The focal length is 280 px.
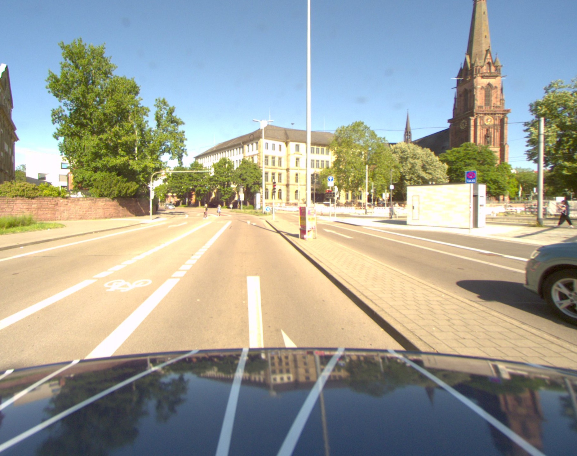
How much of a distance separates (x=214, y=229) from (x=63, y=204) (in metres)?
16.6

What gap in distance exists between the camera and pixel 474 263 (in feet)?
29.6

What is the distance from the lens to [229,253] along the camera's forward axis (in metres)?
9.59

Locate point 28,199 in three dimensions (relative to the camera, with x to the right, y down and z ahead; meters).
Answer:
(-21.84, -2.32, 20.56)

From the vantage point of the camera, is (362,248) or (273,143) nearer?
(362,248)

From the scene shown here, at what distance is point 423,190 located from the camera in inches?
815

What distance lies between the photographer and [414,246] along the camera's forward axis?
12.2 metres

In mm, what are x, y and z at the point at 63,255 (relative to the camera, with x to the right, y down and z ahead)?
(-8000, 1007, 9013)

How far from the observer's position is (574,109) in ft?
153

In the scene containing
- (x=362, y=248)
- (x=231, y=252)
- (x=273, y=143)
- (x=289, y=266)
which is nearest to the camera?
(x=289, y=266)

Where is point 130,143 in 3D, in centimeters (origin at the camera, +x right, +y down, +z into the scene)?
(-1784, -947, 2879)

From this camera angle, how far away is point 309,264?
7.55 meters

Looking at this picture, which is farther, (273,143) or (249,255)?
(273,143)

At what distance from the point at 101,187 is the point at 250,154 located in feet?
176

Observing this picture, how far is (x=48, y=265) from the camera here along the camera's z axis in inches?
298

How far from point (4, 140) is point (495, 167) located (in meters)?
113

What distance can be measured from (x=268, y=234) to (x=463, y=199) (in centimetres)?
1249

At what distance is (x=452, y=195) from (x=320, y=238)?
35.9 feet

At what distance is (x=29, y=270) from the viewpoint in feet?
22.5

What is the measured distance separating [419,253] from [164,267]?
27.6ft

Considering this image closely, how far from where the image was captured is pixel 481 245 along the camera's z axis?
1288 centimetres

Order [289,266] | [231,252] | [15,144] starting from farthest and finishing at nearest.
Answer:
[15,144] > [231,252] > [289,266]
